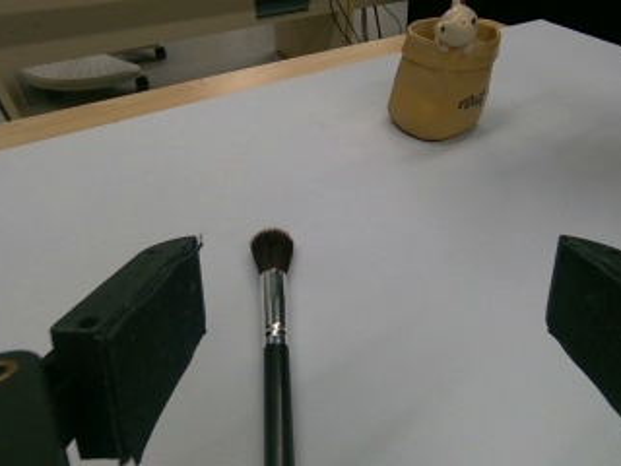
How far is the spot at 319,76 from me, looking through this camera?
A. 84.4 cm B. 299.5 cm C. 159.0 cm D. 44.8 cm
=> D. 44.8 cm
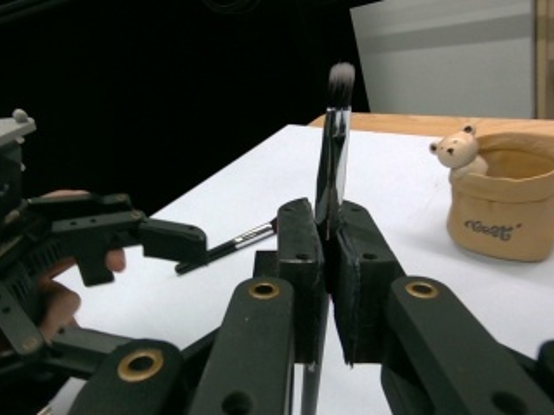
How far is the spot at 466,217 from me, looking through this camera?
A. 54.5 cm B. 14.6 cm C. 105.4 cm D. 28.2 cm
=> D. 28.2 cm
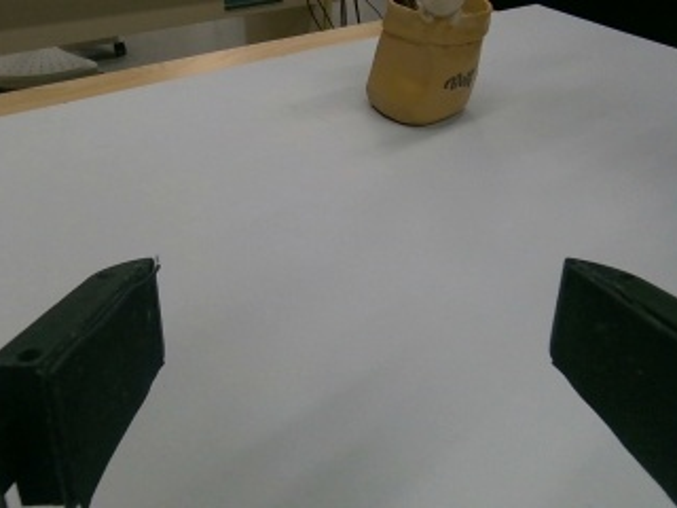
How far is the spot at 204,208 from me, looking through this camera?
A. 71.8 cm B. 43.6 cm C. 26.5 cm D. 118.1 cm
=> C. 26.5 cm
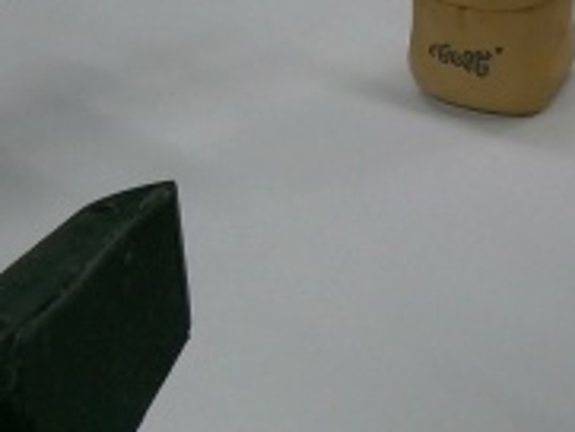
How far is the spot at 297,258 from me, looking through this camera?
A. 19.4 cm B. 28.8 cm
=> B. 28.8 cm
